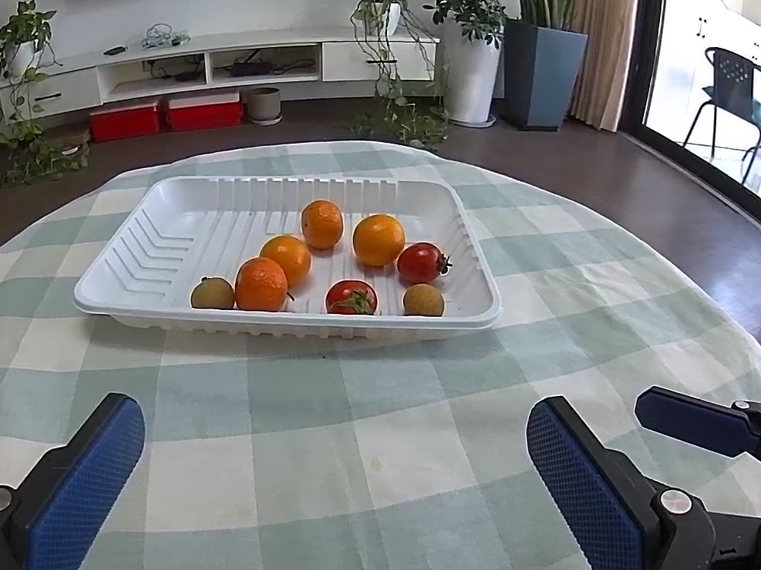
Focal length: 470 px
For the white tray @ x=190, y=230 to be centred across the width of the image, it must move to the right.
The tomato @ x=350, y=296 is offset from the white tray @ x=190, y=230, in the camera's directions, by 13.7 cm to the right, 4.9 cm down and 12.1 cm back.
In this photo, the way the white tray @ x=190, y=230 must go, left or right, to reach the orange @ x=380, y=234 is right.
